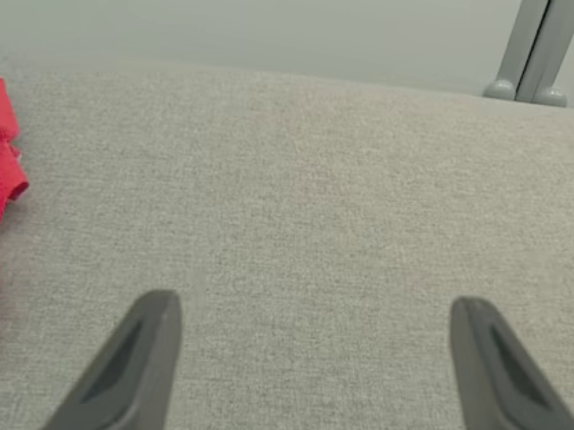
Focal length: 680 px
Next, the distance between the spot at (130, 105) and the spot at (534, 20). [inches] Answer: Around 22.8in.
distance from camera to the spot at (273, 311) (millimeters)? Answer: The depth is 273mm.
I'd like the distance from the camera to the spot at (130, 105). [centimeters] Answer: Looks like 40.3cm.
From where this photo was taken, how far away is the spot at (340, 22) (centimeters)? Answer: I'd say 80.7cm.
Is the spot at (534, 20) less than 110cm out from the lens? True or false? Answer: true
